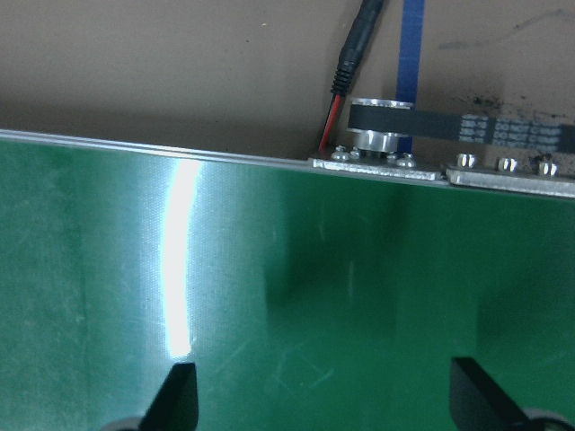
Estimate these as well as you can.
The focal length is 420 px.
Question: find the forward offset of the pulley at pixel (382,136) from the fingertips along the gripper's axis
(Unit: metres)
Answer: 0.023 m

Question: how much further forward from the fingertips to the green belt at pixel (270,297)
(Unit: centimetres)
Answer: 1.3 cm

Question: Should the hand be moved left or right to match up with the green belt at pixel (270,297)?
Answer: Left

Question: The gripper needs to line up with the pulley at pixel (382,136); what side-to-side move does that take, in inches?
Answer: Right 1.1 in

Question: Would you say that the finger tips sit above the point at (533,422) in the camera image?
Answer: Yes

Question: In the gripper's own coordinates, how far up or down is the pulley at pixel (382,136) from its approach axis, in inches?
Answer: Up 3.6 in

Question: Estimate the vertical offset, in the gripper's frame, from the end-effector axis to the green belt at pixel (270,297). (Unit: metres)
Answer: Up 0.024 m

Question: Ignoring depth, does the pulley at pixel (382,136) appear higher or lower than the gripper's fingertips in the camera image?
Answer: Higher

